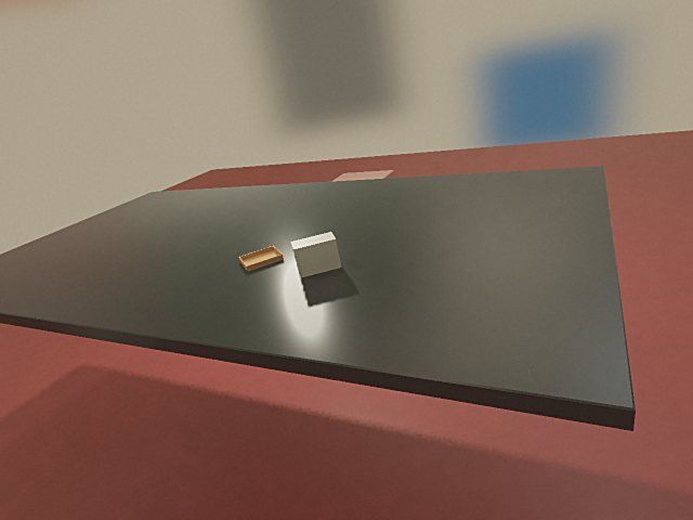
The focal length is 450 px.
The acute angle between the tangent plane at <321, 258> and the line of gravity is 0°.
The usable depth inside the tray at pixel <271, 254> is 1.0 cm.
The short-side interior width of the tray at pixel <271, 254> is 6.4 cm.
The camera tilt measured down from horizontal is 24°.
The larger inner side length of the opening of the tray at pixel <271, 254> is 7.6 cm.
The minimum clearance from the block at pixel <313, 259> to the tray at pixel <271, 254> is 7.2 cm.
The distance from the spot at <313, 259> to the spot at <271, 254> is 17.7 cm.
